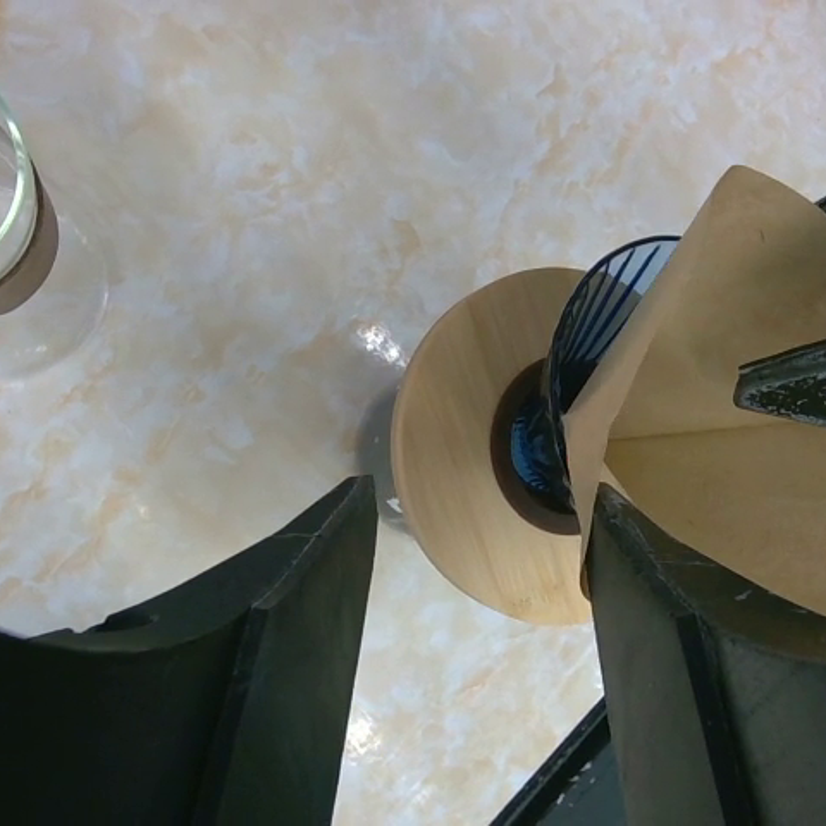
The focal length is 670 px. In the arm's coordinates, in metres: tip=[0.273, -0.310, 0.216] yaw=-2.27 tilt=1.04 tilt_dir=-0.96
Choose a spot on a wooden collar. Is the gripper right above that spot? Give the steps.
Wooden collar: pixel (455, 456)
Going straight down, the gripper lands at: (399, 498)
Offset right in the picture ≈ 0.017 m
Offset up in the picture ≈ 0.013 m
Picture right, in the arm's axes = (cos(yaw), sin(yaw)) = (cos(-2.27), sin(-2.27)) = (-0.644, -0.765)
Picture up, in the arm's axes = (-sin(yaw), cos(yaw)) = (0.765, -0.644)
Move = offset right * picture right + offset up * picture up = 0.017 * (-0.644, -0.765) + 0.013 * (0.765, -0.644) = (-0.001, -0.021) m
Goal = tip + move = (0.273, -0.310) + (-0.001, -0.021) = (0.272, -0.331) m
Length of the move = sqrt((-0.001)^2 + (-0.021)^2) = 0.021 m
Lined up (within 0.02 m)? 0.021 >= 0.02, so no
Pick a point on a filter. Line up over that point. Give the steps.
Filter: pixel (773, 431)
Going straight down, the gripper lands at: (399, 498)
Offset right in the picture ≈ 0.087 m
Offset up in the picture ≈ 0.019 m
Picture right, in the arm's axes = (cos(yaw), sin(yaw)) = (cos(-2.27), sin(-2.27)) = (-0.644, -0.765)
Picture up, in the arm's axes = (-sin(yaw), cos(yaw)) = (0.765, -0.644)
Move = offset right * picture right + offset up * picture up = 0.087 * (-0.644, -0.765) + 0.019 * (0.765, -0.644) = (-0.041, -0.079) m
Goal = tip + move = (0.273, -0.310) + (-0.041, -0.079) = (0.232, -0.389) m
Length of the move = sqrt((-0.041)^2 + (-0.079)^2) = 0.089 m
Lined up to begin with (within 0.02 m)? 0.089 >= 0.02, so no
